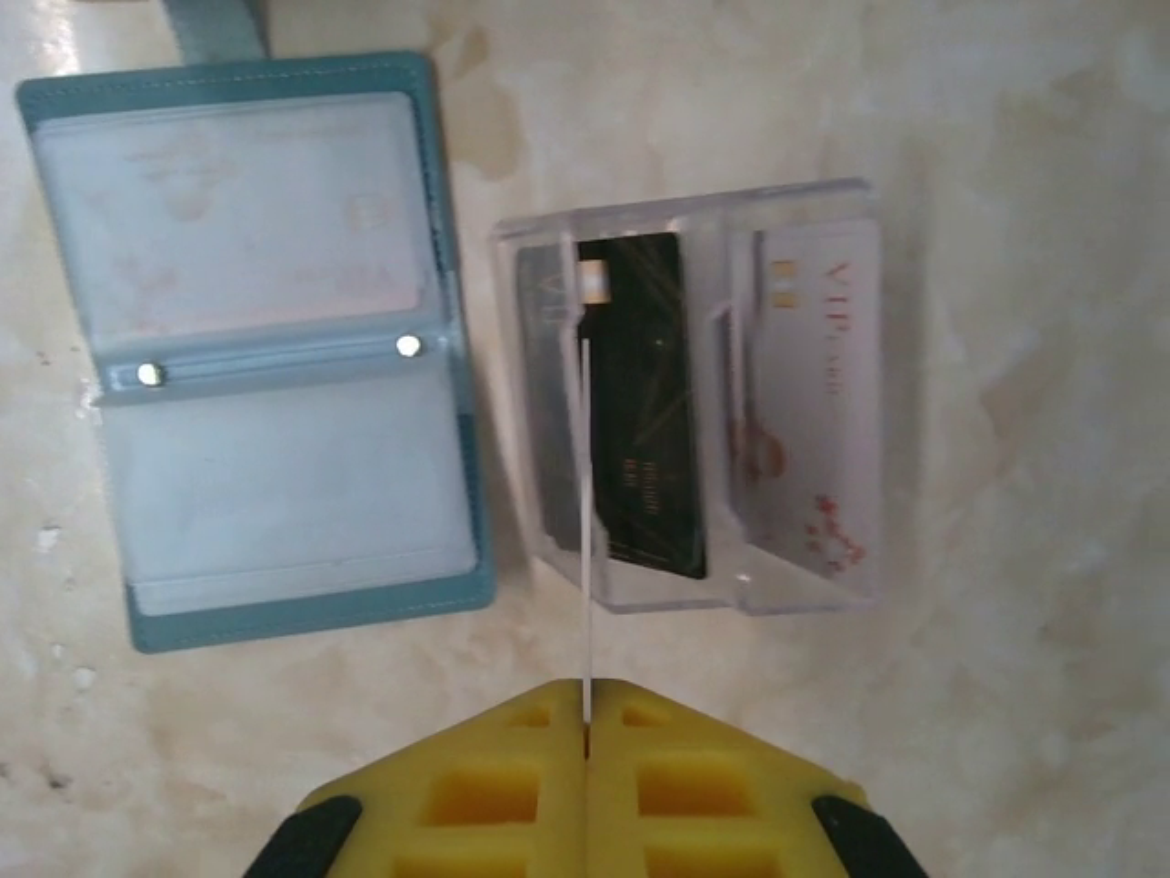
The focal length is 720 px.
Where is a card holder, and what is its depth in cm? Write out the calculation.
Pixel: (253, 218)
Edge pixels: (222, 66), (299, 629)
Size in pixels = √((299 - 222)² + (629 - 66)²) = 568 px
True size ≈ 15.3 cm
Depth = focal length · true size / size in pixels = 720 · 15.3 / 568 = 19.4 cm
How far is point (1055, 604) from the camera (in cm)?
26.1
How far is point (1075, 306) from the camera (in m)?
0.233
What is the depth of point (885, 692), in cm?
26.2
